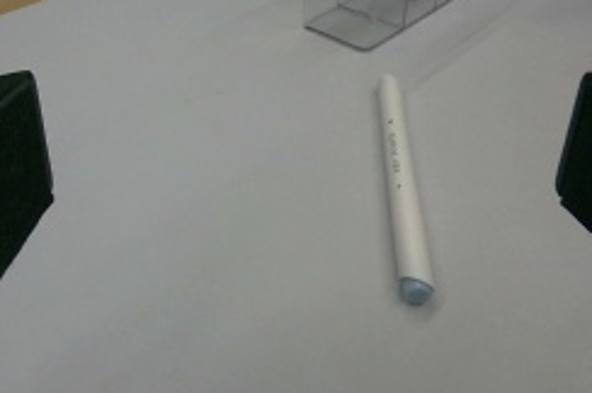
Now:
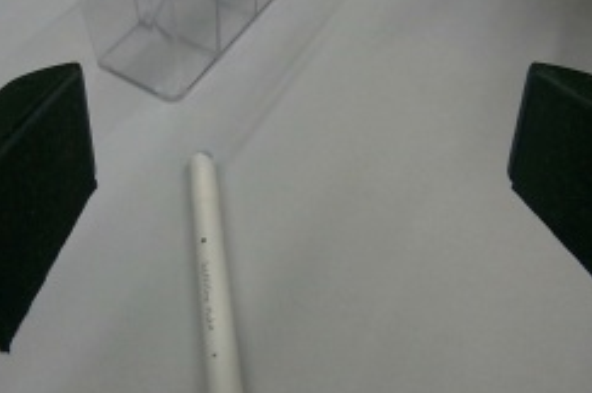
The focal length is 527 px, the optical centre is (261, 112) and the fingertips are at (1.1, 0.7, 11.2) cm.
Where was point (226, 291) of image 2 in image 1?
[409, 154]
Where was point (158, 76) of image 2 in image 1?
[353, 36]
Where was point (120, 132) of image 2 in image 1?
[319, 66]
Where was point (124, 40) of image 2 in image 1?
[327, 13]
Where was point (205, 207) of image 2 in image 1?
[391, 102]
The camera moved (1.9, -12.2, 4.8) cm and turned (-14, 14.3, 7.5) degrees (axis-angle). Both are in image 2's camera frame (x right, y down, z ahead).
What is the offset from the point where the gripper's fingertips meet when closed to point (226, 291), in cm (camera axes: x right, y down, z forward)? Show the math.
Match in image 1: (409, 154)
Lens distortion: small
Without the rotation = (409, 154) rotated by (14, -14.3, -7.5) degrees = (270, 14)
Parallax in y = 14 - 291 = -277 px
Pixels from centre = 14 - 112 = -98 px
Depth = (focal length * move down - pixels from centre * move ahead) / parallax = (527 * (-12.2) - (-98) * 4.8) / (-277) = (-6429.4 - (-470.4)) / (-277) = -5959 / (-277) = 21.5 cm
Right of the camera = (x - centre x) * depth / focal length = (226 - 261) * 21.5 / 527 = -1.4 cm
Down from the camera = (y - centre y) * depth / focal length = (291 - 112) * 21.5 / 527 = 7.3 cm
From the fingertips = (right, down, depth) - fingertips = (-1.4, 7.3, 21.5) - (1.1, 0.7, 11.2) = (-2.5, 6.6, 10.3) cm
Between the fingers? no
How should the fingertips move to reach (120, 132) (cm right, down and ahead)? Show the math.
Match in image 1: (319, 66)
Lens distortion: small
Without the rotation = (319, 66) rotated by (14, -14.3, -7.5) degrees = (170, -69)
Parallax in y = -69 - 132 = -201 px
Pixels from centre = -69 - 112 = -181 px
Depth = (focal length * move down - pixels from centre * move ahead) / parallax = (527 * (-12.2) - (-181) * 4.8) / (-201) = (-6429.4 - (-868.8)) / (-201) = -5560.6 / (-201) = 27.7 cm
Right of the camera = (x - centre x) * depth / focal length = (120 - 261) * 27.7 / 527 = -7.4 cm
Down from the camera = (y - centre y) * depth / focal length = (132 - 112) * 27.7 / 527 = 1.1 cm
From the fingertips = (right, down, depth) - fingertips = (-7.4, 1.1, 27.7) - (1.1, 0.7, 11.2) = (-8.5, 0.4, 16.5) cm
Between the fingers? no
